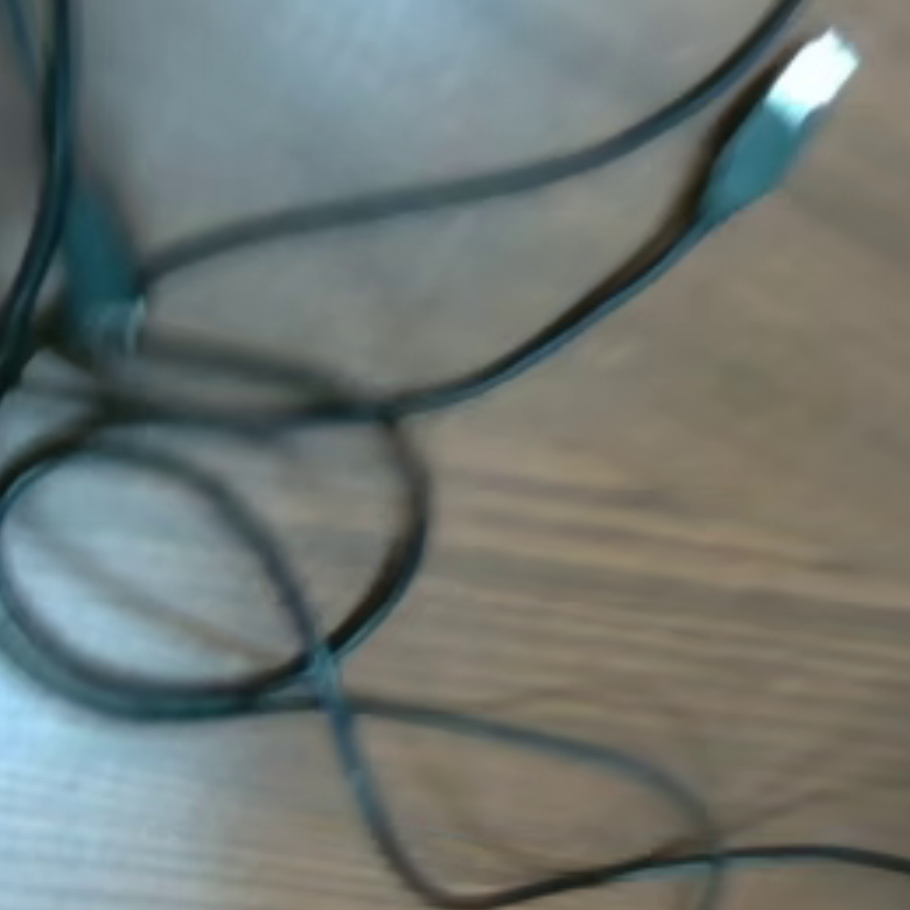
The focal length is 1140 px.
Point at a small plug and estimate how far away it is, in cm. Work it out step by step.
Location: (757, 152)
Endpoints: (709, 226), (838, 34)
Span in pixels = √((838 − 709)² + (226 − 34)²) = 231 px
Actual span ≈ 5.2 cm
Depth = focal length × actual span / span in pixels = 1140 × 5.2 / 231 = 25.7 cm
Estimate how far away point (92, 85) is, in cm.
22.2
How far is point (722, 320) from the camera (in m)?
0.290
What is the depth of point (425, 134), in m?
0.246
